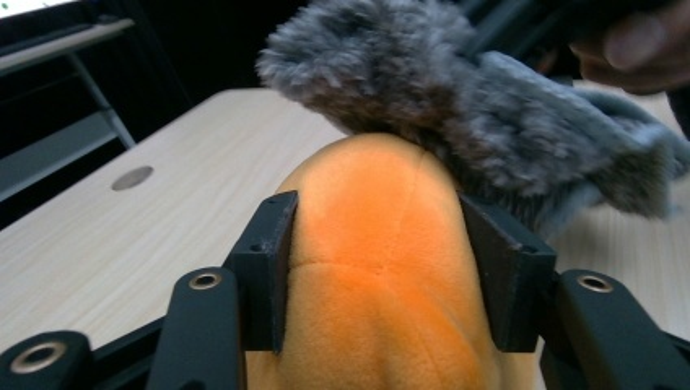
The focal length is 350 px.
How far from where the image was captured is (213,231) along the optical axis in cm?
30.3

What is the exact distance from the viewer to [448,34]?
0.099 metres

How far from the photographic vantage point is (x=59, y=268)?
308 millimetres

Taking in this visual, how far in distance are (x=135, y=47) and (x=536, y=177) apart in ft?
6.755

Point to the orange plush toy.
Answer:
(383, 285)

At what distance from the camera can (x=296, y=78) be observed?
10.3 cm

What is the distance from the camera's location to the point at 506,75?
10.0cm

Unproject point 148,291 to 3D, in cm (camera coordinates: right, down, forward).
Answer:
(-14.6, 7.2, 26.1)

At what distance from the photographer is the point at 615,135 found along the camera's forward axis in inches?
3.79

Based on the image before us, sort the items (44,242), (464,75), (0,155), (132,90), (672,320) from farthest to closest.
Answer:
(132,90) > (0,155) > (44,242) > (672,320) > (464,75)

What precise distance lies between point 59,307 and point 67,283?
0.026 metres

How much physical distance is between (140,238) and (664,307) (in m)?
0.374

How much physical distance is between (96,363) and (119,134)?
219.0 centimetres

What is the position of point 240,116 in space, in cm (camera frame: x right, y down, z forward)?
(-15.0, -11.3, 50.5)

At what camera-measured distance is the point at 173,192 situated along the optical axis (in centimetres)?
37.3

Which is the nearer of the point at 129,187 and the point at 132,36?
the point at 129,187

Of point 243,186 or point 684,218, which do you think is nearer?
point 684,218

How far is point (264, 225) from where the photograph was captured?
3.11 inches
